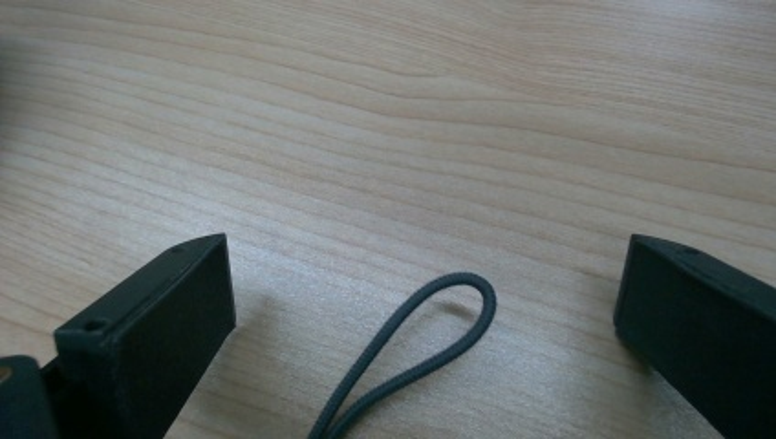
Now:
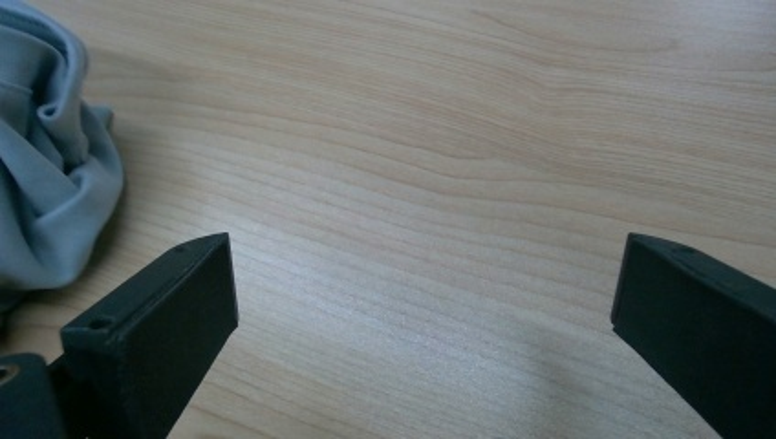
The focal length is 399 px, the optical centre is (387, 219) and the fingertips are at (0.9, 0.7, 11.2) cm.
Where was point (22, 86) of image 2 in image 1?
out of view
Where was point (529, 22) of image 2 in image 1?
out of view
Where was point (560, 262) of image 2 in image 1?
[524, 191]
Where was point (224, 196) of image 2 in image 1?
[117, 121]
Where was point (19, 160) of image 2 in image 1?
out of view
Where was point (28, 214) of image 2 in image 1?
out of view
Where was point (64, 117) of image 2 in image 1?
out of view
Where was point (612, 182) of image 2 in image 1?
[585, 101]
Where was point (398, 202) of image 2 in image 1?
[332, 125]
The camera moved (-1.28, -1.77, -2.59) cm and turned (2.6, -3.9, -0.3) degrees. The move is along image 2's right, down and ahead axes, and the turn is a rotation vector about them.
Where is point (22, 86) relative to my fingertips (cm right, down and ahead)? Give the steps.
In image 1: out of view, so can't triangulate
Depth ≈ 13.0 cm
Right of the camera = (x − centre x) × depth / focal length = (22 − 387) × 13.0 / 399 = -11.9 cm
Down from the camera = (y − centre y) × depth / focal length = (86 − 219) × 13.0 / 399 = -4.3 cm
Offset = (right, down, depth) − fingertips = (-11.9, -4.3, 13.0) − (0.9, 0.7, 11.2) = (-12.8, -5.0, 1.8) cm
Between the fingers? no
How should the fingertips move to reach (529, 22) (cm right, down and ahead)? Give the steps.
In image 1: out of view, so can't triangulate
Depth ≈ 20.0 cm
Right of the camera = (x − centre x) × depth / focal length = (529 − 387) × 20.0 / 399 = 7.1 cm
Down from the camera = (y − centre y) × depth / focal length = (22 − 219) × 20.0 / 399 = -9.9 cm
Offset = (right, down, depth) − fingertips = (7.1, -9.9, 20.0) − (0.9, 0.7, 11.2) = (6.2, -10.6, 8.8) cm
Between the fingers? no
